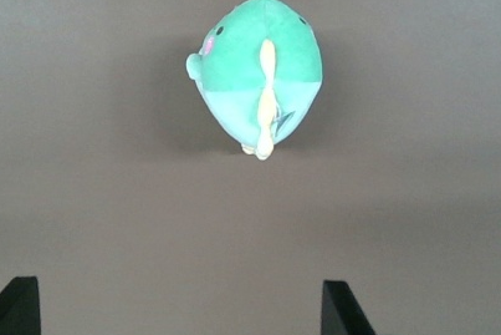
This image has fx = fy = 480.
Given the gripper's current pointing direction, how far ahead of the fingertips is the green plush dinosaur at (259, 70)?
Roughly 21.7 cm.
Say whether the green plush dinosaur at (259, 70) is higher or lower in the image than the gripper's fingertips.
Higher.
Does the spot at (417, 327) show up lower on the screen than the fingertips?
Yes.
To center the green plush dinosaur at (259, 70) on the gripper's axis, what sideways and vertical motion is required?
Right: 4.5 cm, then up: 7.1 cm.
